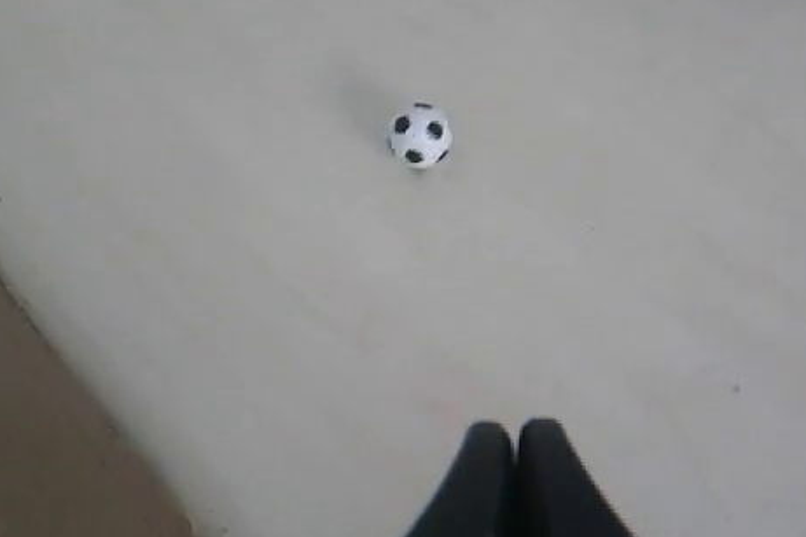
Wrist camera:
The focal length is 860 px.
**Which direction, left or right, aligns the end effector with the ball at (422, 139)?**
left

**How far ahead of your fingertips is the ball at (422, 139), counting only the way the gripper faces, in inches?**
14.1 in

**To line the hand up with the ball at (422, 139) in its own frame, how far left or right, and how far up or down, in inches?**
2.0 in left; 1.3 in down

